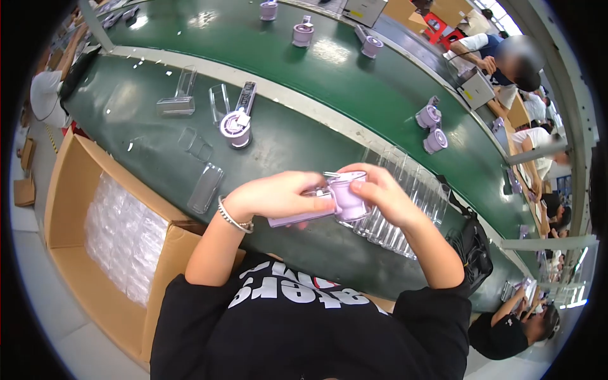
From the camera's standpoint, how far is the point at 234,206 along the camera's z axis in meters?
0.22

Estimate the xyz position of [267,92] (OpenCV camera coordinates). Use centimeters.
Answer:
(-9.4, -23.1, 40.9)

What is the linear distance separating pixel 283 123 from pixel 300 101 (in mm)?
74

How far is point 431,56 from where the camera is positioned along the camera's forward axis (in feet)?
1.93

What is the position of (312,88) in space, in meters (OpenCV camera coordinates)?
(0.012, -0.260, 0.446)

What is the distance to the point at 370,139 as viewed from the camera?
1.416ft

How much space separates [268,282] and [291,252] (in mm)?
117

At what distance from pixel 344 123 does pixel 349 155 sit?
0.08 m

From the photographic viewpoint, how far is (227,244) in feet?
0.81

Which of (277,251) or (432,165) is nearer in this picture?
(277,251)

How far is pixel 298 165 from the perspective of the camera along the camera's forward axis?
0.39m

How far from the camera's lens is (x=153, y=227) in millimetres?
415

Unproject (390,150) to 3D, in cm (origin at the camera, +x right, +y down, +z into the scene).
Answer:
(19.1, -9.3, 41.4)

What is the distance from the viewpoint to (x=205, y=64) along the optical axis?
380 mm

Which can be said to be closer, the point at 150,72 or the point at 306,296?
the point at 306,296

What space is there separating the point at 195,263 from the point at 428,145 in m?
0.60

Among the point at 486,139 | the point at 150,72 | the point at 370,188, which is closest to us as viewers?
the point at 370,188

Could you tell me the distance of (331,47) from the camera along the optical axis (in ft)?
1.53

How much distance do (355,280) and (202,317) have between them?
32.6 centimetres

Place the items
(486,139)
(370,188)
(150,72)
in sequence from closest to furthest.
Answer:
(370,188) < (150,72) < (486,139)

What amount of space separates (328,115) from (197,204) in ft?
1.13

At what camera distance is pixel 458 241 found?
435 mm

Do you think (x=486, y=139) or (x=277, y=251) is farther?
(x=486, y=139)
